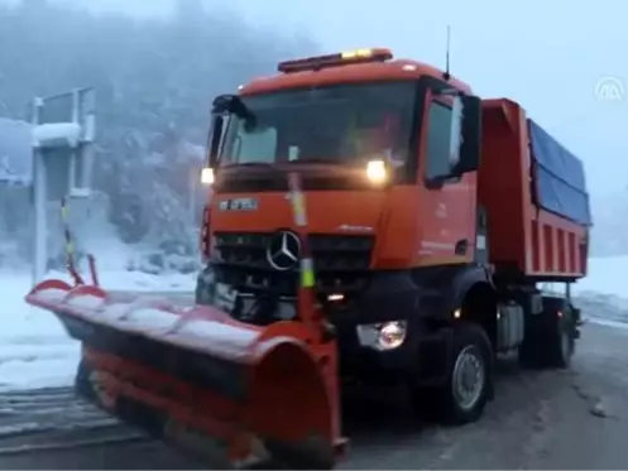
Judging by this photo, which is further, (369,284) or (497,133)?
(497,133)

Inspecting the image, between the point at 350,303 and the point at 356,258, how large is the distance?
0.36 metres

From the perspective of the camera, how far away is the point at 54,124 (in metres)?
15.3

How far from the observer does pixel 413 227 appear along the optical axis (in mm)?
7239

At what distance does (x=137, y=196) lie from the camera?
183ft

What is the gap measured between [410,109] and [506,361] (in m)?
6.69

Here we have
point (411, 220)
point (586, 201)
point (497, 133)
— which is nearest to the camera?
point (411, 220)

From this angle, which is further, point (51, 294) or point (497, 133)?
point (497, 133)

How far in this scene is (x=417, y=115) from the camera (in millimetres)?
7451

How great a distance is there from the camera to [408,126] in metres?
7.43

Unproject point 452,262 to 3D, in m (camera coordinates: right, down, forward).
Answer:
(1.20, 0.23, 7.93)

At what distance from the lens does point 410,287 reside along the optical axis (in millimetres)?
7184

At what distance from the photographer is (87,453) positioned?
6623 mm

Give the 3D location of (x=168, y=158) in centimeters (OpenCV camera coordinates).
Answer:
(-933, -495, 5894)

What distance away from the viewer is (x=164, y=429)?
19.1 feet

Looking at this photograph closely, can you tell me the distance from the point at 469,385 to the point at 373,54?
10.1 feet

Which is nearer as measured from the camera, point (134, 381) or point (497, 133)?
point (134, 381)

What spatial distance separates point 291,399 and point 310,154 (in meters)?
2.85

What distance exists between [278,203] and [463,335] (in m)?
2.03

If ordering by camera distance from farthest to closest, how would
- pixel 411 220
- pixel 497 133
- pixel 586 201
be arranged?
pixel 586 201
pixel 497 133
pixel 411 220

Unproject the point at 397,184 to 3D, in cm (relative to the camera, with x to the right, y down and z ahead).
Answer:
(66, -40, 724)

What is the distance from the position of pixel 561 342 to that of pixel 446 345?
522cm

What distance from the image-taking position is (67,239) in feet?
33.5
